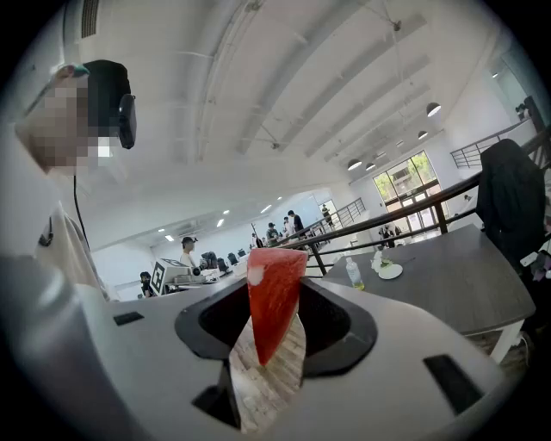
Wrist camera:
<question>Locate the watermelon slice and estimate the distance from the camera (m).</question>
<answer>column 274, row 296, 0.08 m</answer>
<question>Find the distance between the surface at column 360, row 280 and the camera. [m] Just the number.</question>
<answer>0.63</answer>
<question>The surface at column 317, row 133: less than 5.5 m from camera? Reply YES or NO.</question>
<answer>YES</answer>
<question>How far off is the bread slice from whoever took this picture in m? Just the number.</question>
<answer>Bread slice not visible</answer>
